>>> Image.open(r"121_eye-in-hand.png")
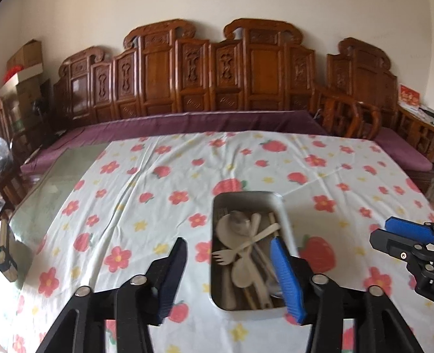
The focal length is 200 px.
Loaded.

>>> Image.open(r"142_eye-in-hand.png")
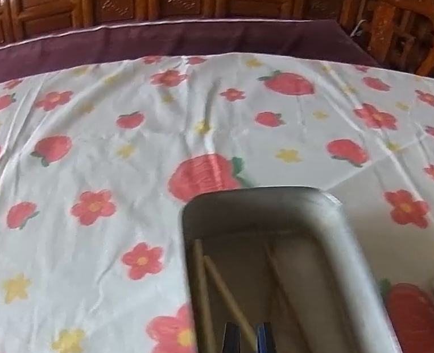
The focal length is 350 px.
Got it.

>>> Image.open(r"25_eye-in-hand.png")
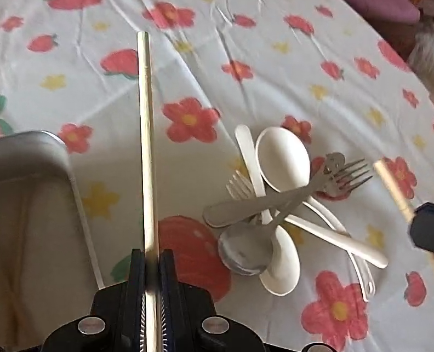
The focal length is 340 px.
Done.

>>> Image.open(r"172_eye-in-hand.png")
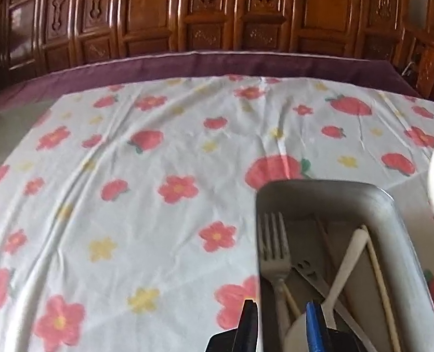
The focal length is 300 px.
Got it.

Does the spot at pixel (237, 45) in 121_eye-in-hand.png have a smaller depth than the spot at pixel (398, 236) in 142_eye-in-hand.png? No
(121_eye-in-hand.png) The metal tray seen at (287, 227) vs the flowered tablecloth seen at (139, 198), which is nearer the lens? The metal tray
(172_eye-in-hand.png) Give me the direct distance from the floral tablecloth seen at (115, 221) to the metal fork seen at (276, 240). 16.9 centimeters
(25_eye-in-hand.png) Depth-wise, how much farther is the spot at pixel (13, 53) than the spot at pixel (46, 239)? 8.8 centimeters
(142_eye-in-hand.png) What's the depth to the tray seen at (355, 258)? 22.7 centimeters
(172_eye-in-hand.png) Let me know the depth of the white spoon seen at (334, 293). 20.3 centimeters
